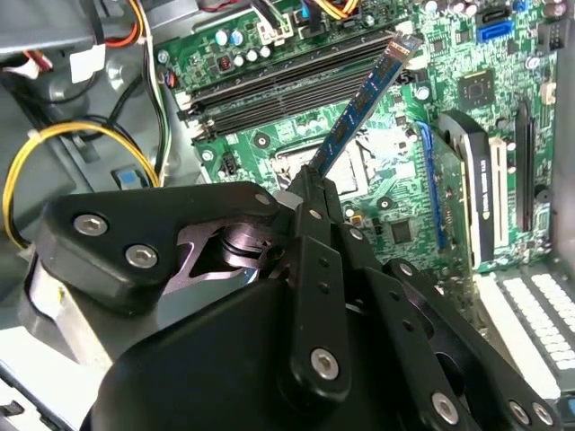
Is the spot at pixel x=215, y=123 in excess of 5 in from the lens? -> yes
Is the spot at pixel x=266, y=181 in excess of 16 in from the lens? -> no
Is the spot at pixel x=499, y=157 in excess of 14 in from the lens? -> no
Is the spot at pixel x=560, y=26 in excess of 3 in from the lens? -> yes
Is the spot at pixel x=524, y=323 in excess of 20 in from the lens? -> no
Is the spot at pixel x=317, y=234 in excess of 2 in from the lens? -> yes
